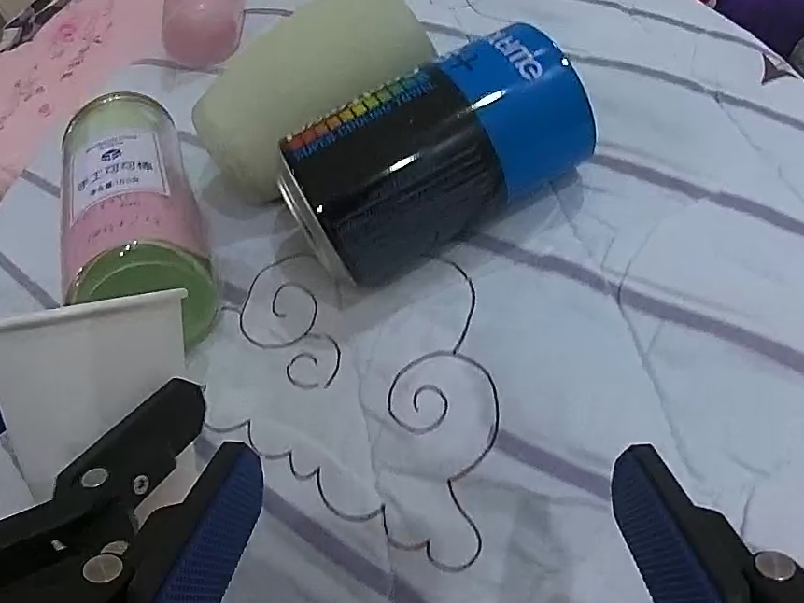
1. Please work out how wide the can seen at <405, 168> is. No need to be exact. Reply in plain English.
It's about 6 cm across.
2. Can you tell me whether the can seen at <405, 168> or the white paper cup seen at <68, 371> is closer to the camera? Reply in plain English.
Should be the white paper cup.
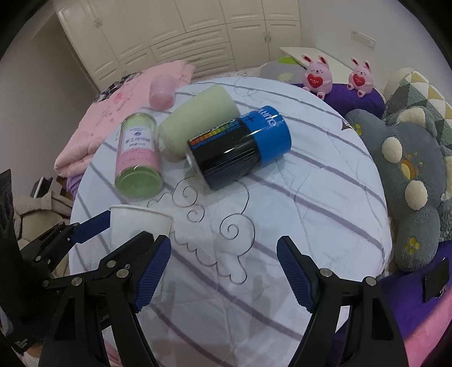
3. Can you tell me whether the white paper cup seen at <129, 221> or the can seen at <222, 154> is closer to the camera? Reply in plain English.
Should be the white paper cup.
